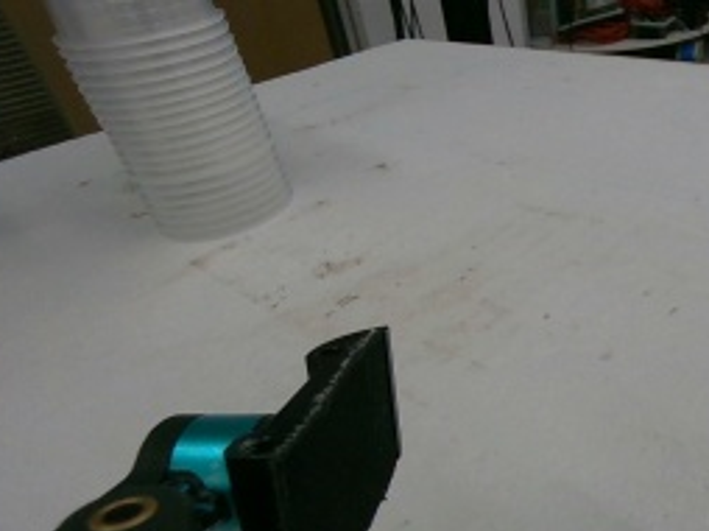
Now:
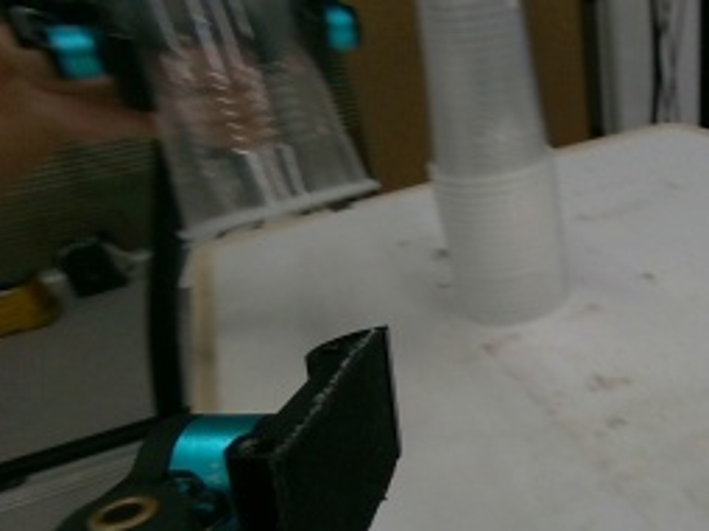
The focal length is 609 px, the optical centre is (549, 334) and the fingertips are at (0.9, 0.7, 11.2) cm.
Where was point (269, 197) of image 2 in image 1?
out of view
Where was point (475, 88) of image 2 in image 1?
out of view
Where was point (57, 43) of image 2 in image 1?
out of view
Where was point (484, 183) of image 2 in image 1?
[132, 45]
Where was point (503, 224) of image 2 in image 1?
[179, 109]
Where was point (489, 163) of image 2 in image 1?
[136, 22]
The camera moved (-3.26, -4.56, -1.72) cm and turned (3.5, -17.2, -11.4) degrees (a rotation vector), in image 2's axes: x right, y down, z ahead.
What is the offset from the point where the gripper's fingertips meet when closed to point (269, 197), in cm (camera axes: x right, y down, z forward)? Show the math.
In image 1: out of view, so can't triangulate
Depth ~ 19.6 cm
Right of the camera = (x - centre x) * depth / focal length = (269 - 549) * 19.6 / 609 = -9.0 cm
Down from the camera = (y - centre y) * depth / focal length = (197 - 334) * 19.6 / 609 = -4.4 cm
Offset = (right, down, depth) - fingertips = (-9.0, -4.4, 19.6) - (0.9, 0.7, 11.2) = (-9.9, -5.1, 8.4) cm
Would the fingertips close on that exact spot? no
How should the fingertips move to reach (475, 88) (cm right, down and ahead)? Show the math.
In image 1: out of view, so can't triangulate
Depth ~ 29.5 cm
Right of the camera = (x - centre x) * depth / focal length = (475 - 549) * 29.5 / 609 = -3.6 cm
Down from the camera = (y - centre y) * depth / focal length = (88 - 334) * 29.5 / 609 = -11.9 cm
Offset = (right, down, depth) - fingertips = (-3.6, -11.9, 29.5) - (0.9, 0.7, 11.2) = (-4.5, -12.6, 18.3) cm
Would the fingertips close on that exact spot? no
